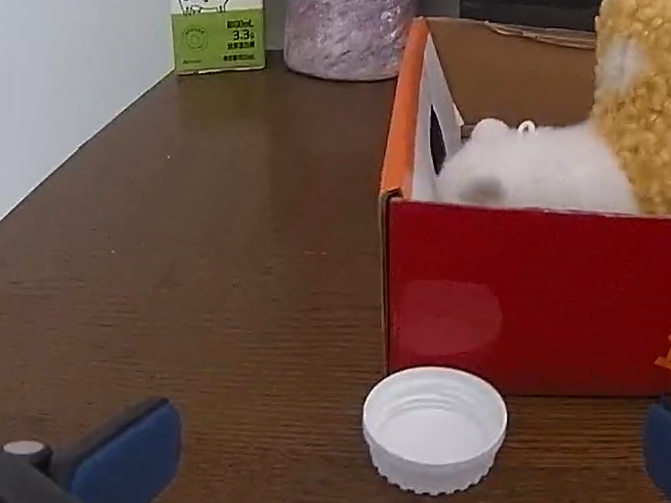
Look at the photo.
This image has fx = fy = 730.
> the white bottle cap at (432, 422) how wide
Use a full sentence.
The white bottle cap at (432, 422) is roughly 4cm across.
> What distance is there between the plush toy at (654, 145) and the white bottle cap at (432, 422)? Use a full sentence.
The estimated distance from the white bottle cap at (432, 422) to the plush toy at (654, 145) is 12cm.
